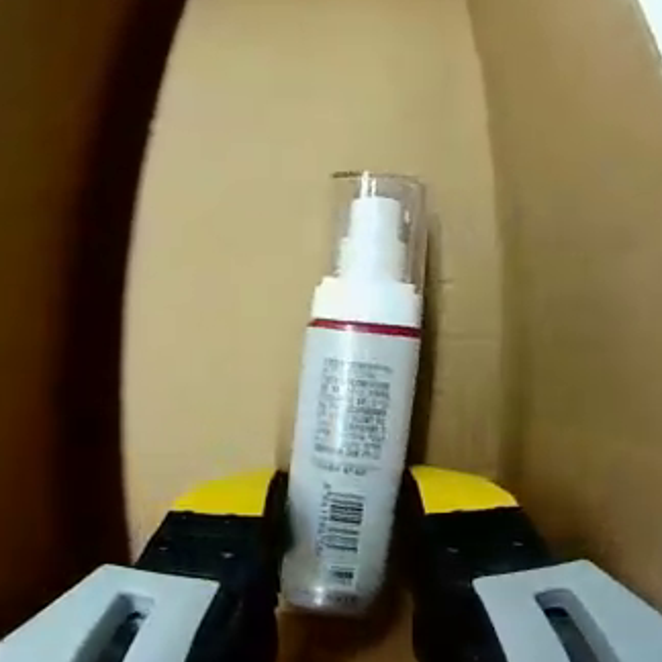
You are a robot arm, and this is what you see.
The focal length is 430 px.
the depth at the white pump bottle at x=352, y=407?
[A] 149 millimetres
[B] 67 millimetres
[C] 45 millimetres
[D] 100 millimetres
[D] 100 millimetres
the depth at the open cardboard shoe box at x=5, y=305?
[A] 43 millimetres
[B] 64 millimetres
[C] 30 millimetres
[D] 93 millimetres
[D] 93 millimetres
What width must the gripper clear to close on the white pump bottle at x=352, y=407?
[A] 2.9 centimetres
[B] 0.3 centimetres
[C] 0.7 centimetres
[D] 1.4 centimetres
[A] 2.9 centimetres
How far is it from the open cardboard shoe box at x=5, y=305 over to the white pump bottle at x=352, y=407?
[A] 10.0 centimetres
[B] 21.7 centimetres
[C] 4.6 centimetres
[A] 10.0 centimetres
